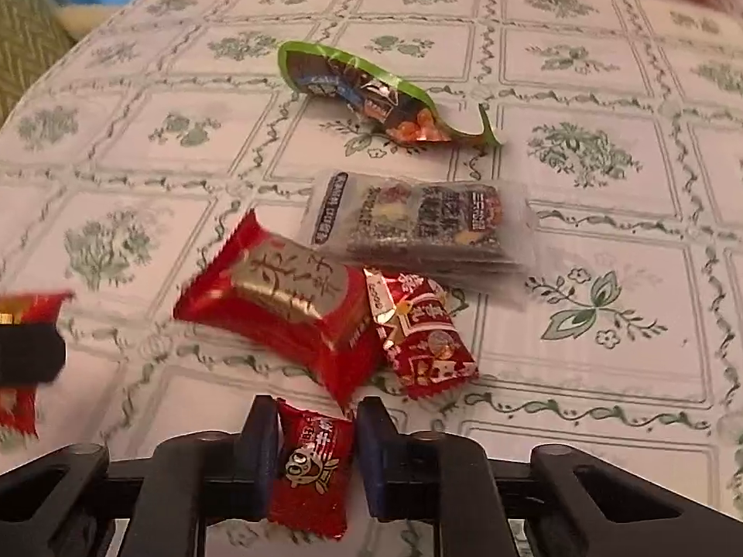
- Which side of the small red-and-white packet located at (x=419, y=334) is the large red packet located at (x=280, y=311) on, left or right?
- Left.
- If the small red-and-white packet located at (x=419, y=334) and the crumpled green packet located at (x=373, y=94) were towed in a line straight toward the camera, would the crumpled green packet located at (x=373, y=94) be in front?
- No.
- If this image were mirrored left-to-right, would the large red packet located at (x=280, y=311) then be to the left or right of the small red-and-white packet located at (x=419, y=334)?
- Right.
